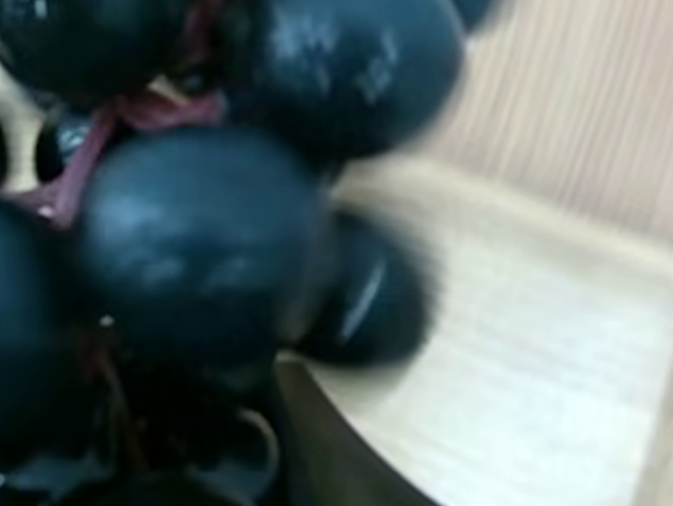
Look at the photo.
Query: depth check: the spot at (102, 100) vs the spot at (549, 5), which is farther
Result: spot at (549, 5)
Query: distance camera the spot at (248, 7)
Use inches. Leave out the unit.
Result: 3.2
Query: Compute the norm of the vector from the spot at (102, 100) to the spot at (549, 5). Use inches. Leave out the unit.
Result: 8.6
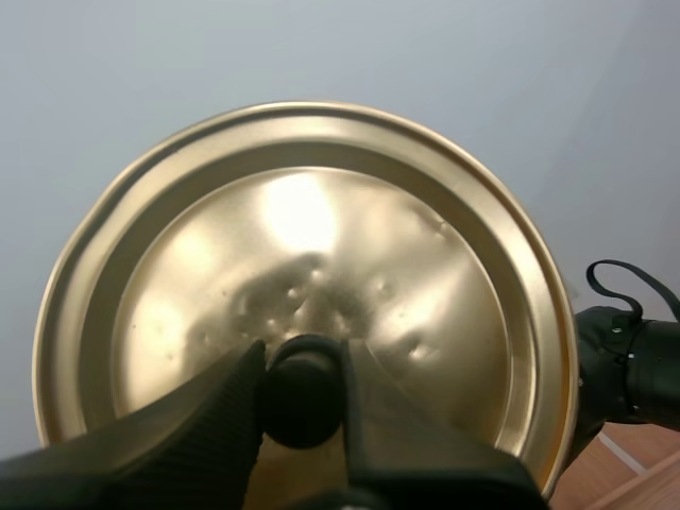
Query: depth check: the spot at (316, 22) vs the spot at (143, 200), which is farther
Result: spot at (316, 22)
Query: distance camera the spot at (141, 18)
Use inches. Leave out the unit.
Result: 13.0
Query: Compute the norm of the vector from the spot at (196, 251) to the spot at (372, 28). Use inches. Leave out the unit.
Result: 12.9
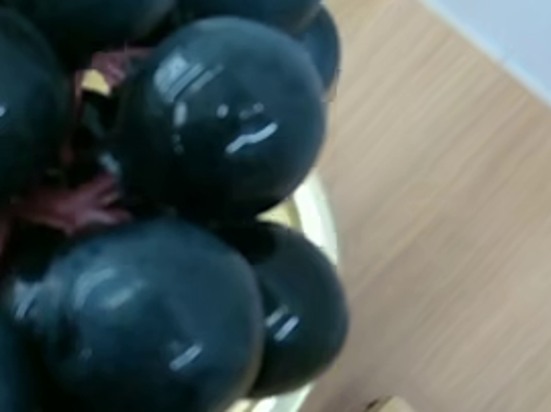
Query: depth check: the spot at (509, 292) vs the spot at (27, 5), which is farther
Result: spot at (509, 292)
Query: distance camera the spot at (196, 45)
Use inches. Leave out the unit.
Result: 3.4
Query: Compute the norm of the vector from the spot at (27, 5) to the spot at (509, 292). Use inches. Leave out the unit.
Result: 10.8
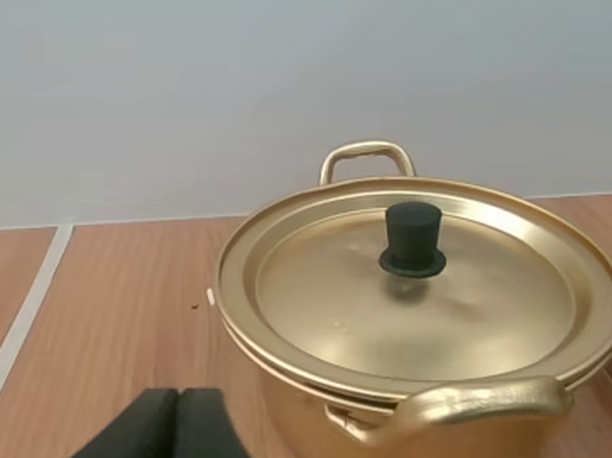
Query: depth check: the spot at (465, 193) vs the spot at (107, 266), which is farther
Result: spot at (107, 266)
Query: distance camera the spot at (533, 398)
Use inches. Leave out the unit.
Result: 7.6
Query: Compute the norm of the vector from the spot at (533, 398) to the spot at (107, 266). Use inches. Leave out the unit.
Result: 12.4
